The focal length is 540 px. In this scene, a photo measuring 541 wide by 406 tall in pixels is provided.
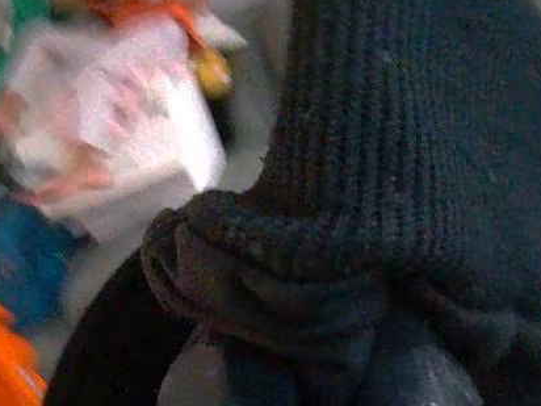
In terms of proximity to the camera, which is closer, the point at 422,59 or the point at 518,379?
the point at 422,59

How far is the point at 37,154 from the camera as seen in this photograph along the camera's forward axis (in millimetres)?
996

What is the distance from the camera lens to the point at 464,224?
0.232 ft

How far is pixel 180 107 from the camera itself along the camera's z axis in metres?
1.085

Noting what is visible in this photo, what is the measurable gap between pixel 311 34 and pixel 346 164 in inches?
0.63

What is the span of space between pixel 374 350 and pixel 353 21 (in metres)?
0.039

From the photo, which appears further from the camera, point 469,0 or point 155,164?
point 155,164

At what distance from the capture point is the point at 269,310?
0.199 feet

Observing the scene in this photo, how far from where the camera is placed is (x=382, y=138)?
62 mm

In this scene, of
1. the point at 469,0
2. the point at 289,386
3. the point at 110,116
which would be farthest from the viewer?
the point at 110,116

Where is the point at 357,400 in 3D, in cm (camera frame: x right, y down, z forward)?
(1.0, 2.2, 5.9)

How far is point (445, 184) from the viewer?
69mm

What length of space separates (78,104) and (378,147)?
3.299 feet

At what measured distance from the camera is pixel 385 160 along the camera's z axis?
0.202 feet

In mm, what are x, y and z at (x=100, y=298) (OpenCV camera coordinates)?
(-34, 19, 105)

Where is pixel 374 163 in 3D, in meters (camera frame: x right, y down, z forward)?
(0.012, -0.004, 0.061)

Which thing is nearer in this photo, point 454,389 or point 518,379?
point 454,389

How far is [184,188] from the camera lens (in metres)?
1.047

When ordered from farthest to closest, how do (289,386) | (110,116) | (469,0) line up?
(110,116) → (469,0) → (289,386)

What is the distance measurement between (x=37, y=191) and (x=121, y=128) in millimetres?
206

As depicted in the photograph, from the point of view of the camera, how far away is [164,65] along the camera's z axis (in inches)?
41.67

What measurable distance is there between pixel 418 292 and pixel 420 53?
0.101 feet
